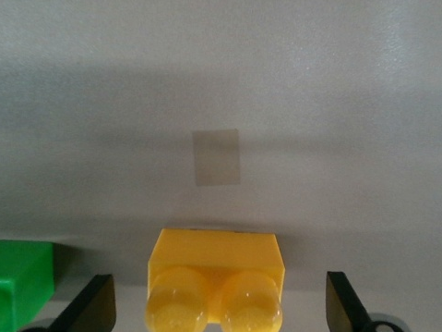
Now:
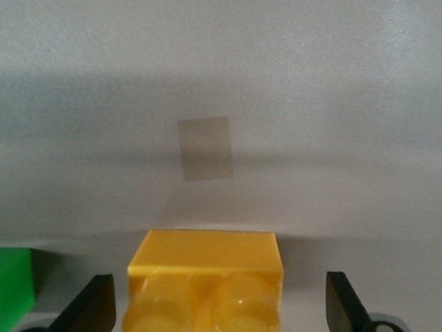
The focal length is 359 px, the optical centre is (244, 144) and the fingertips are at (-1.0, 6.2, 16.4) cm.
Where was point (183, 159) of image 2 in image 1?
[194, 165]
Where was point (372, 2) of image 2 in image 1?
[370, 8]
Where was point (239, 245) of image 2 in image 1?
[244, 245]
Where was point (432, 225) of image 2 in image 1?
[423, 225]
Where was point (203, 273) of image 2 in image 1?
[213, 268]
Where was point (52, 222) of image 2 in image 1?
[73, 219]
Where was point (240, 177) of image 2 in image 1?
[246, 183]
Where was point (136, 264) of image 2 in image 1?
[153, 259]
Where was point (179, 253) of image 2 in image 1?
[191, 251]
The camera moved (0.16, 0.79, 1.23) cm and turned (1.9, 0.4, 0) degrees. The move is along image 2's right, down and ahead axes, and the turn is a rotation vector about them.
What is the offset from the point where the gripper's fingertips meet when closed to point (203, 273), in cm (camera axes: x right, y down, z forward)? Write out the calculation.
Match in image 1: (213, 268)
Lens distortion: small
With the camera's turn undone = (213, 268) rotated by (-1.9, -0.4, 0) degrees = (210, 282)
Disparity in y = 282 - 273 = 9 px, too small to triangulate
Depth ≈ 14.4 cm
Right of the camera = (x - centre x) × depth / focal length = (203 - 244) × 14.4 / 359 = -1.6 cm
Down from the camera = (y - centre y) × depth / focal length = (273 - 144) × 14.4 / 359 = 5.2 cm
Offset = (right, down, depth) - fingertips = (-1.6, 5.2, 14.4) - (-1.0, 6.2, 16.4) = (-0.6, -1.0, -2.0) cm
Would closing now pinch that exact spot? maybe
